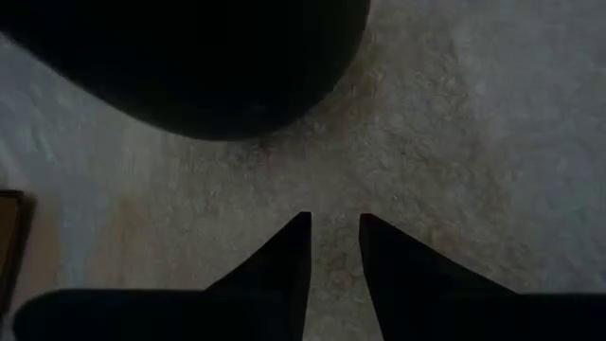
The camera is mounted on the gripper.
(1) what is distance of the point at (401,130) to the camera
(Unit: cm)
Solution: 12.6 centimetres
(2) Judge whether the point at (37,77) lies more than 29 centimetres away from the camera. True or false?
Solution: false
(3) how far behind the point at (372,296), depth-wise, is the point at (11,229) in cm?
Solution: 7.9 centimetres
(4) Which is nearer to us in this shot, the point at (558,235) or the point at (19,59)?
Solution: the point at (558,235)
(5) camera to the point at (348,137) distance pls
(Unit: cm)
Solution: 13.1 centimetres
(6) Between the point at (37,77) and the point at (401,130), what's the distance in cm?
Solution: 22.8 centimetres
